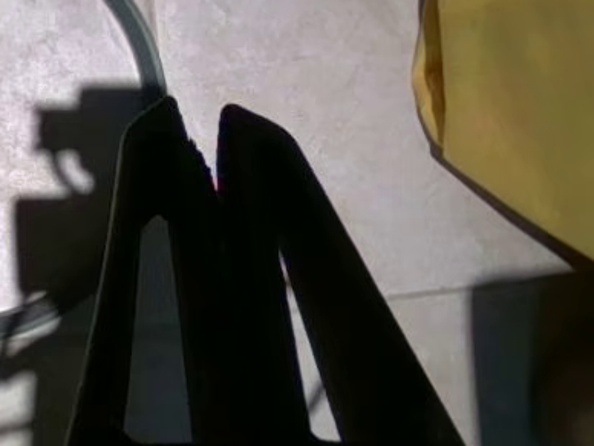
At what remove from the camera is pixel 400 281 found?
2.069ft

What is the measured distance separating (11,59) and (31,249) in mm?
113

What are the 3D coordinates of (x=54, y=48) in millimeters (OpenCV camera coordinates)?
(-144, -103, 565)

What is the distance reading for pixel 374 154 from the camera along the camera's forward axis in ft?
2.033

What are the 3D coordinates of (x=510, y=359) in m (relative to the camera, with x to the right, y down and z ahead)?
(0.130, 0.085, 0.655)

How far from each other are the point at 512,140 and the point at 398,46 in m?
0.100

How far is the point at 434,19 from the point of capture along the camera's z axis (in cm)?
61.0

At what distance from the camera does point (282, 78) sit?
60.1 cm

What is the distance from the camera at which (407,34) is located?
0.617 m

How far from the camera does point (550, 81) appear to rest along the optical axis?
1.705 feet

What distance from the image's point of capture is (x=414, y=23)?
2.025 ft

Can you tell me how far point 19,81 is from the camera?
562 mm

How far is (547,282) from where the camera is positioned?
2.151 ft

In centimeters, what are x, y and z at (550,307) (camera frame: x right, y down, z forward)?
(15.5, 5.2, 65.8)
